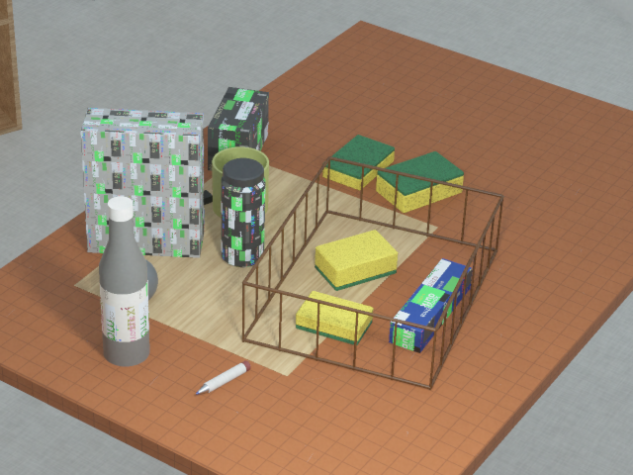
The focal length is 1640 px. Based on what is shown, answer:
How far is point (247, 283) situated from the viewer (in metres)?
2.092

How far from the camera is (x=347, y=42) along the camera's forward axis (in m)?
2.842

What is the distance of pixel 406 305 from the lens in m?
2.166

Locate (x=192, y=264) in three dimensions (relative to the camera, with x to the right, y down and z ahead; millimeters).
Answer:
(-173, 38, 2288)

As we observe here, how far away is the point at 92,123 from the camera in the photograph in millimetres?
2206

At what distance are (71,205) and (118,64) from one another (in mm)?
726

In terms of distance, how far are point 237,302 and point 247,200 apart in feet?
0.454

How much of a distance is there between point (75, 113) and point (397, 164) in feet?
7.095

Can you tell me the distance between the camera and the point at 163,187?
7.334 ft

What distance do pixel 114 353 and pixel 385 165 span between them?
0.605m

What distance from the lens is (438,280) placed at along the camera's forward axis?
7.265 feet

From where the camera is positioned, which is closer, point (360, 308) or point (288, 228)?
point (360, 308)

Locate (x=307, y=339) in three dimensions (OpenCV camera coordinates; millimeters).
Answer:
(-12, 134, 2158)

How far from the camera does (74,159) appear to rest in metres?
4.265

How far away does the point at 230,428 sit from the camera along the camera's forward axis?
2.010m

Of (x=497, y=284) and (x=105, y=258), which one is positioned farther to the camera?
(x=497, y=284)

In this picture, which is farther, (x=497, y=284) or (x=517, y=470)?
(x=517, y=470)

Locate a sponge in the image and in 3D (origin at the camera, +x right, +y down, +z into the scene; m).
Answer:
[355,259], at (0.053, 0.030, 2.247)
